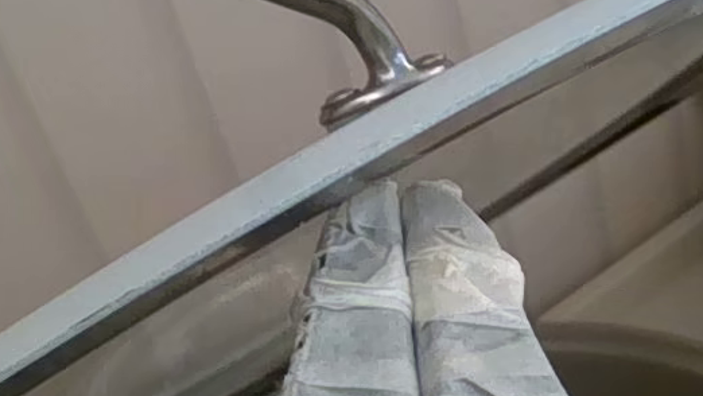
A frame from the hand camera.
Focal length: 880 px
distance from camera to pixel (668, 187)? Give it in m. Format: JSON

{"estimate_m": 0.580}

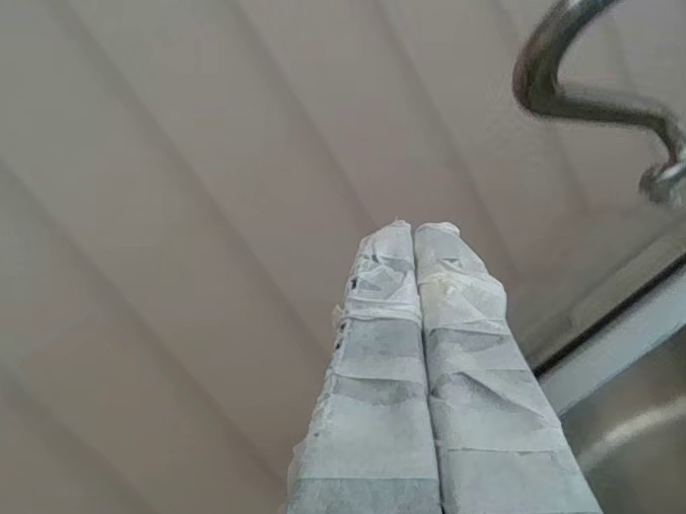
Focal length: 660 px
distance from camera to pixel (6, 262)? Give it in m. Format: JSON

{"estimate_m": 0.318}

